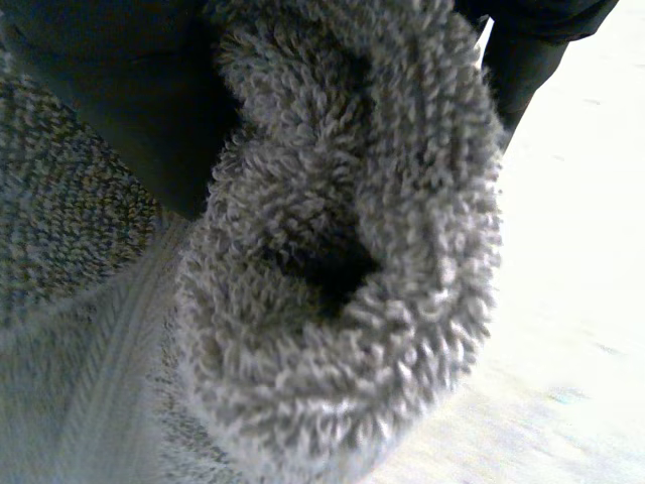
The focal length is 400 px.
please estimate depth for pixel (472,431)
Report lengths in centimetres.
Depth: 53.6 centimetres.

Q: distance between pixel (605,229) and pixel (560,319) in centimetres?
Roughly 16.7 centimetres.

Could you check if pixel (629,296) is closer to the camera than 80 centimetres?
yes

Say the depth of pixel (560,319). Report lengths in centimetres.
I'd say 58.4 centimetres.

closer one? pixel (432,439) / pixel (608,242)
Going with pixel (432,439).

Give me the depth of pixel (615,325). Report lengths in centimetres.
59.5 centimetres.

